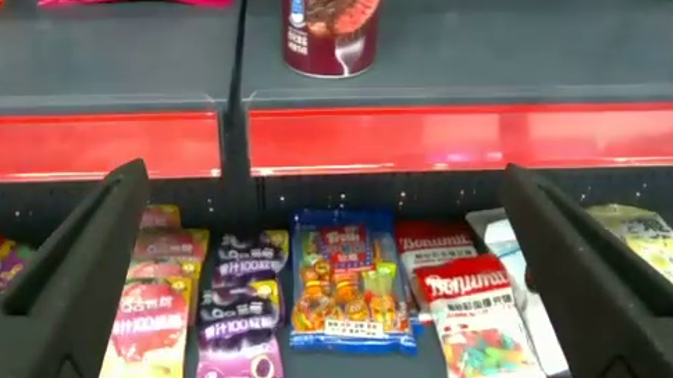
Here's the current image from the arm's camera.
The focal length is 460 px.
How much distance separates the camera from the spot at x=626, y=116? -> 0.284 meters
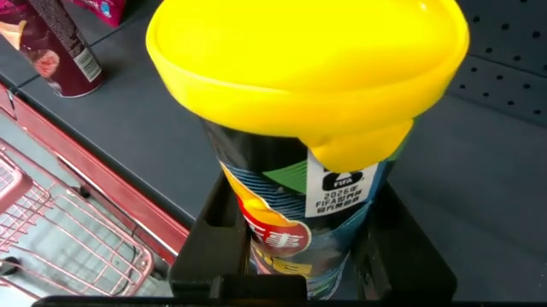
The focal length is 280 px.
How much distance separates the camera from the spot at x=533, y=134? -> 0.294 meters
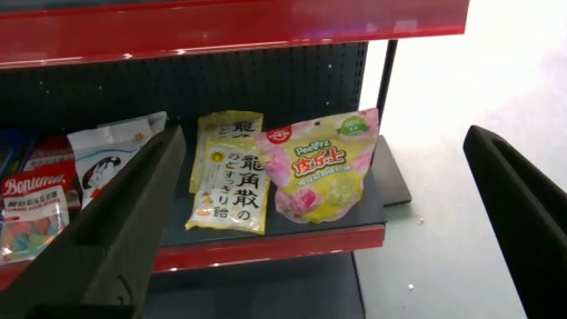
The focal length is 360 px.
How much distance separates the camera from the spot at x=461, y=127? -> 1.403 meters
